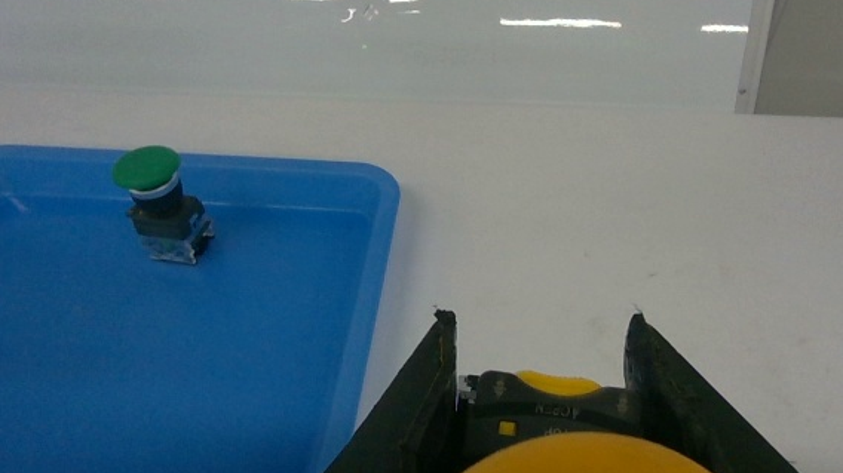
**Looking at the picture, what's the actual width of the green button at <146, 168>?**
Roughly 3.8 cm.

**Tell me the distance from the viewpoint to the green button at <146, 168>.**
Roughly 35.6 cm.

